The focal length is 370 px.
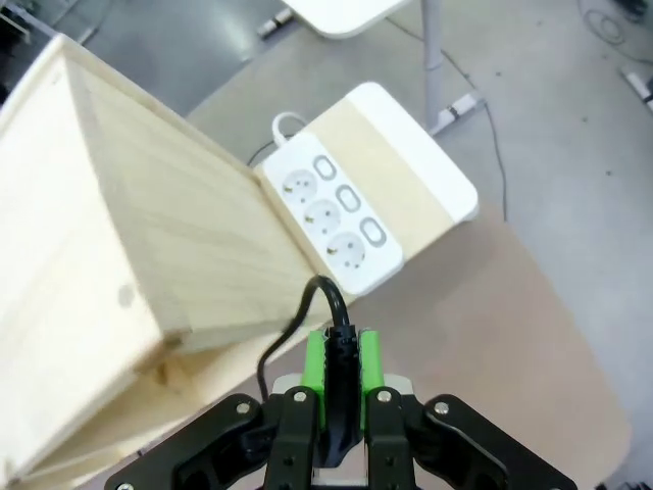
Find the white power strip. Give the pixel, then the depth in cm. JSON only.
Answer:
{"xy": [336, 215], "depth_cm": 36.4}

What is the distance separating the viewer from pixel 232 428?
8.9cm

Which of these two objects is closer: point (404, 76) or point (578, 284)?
point (578, 284)

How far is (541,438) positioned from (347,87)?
4.813ft

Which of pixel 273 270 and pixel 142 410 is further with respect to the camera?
pixel 142 410

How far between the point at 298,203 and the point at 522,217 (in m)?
1.113

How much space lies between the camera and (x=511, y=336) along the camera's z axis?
1.274 feet

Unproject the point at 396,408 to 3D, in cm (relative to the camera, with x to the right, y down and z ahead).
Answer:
(1.9, 4.4, 9.6)

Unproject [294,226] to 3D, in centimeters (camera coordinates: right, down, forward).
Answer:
(-3.5, -2.8, 39.6)

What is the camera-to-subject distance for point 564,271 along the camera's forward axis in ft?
3.737

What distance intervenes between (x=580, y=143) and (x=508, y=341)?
1239mm

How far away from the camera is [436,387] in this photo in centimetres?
40.1

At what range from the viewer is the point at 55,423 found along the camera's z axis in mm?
122

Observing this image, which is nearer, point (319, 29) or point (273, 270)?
point (273, 270)

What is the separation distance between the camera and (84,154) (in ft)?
0.430

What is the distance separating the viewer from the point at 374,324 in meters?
0.429

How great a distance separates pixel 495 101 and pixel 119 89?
145.3 cm

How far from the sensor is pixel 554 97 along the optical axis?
1231 millimetres
